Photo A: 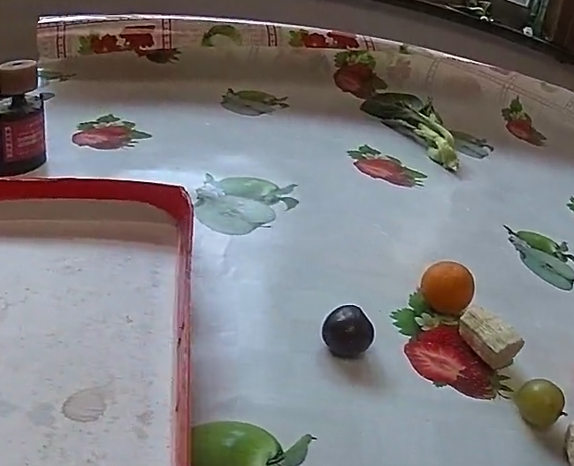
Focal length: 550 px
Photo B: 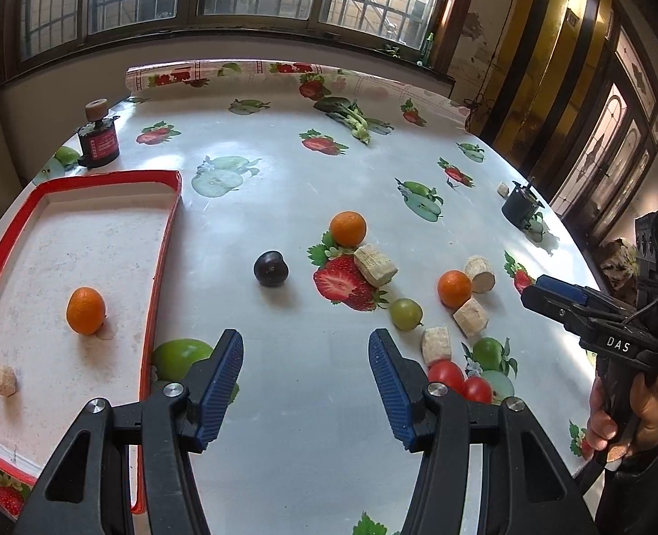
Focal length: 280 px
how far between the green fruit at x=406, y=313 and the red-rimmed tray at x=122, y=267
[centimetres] 24.2 cm
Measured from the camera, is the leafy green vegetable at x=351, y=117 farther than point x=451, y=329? yes
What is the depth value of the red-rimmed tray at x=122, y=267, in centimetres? 19.2 cm
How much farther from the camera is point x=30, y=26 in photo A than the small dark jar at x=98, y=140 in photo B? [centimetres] 108.3 cm
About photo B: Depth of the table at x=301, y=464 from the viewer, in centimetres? 14.4 cm
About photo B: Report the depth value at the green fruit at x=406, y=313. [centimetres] 21.6 cm
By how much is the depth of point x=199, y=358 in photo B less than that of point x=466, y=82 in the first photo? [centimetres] 58.4 cm
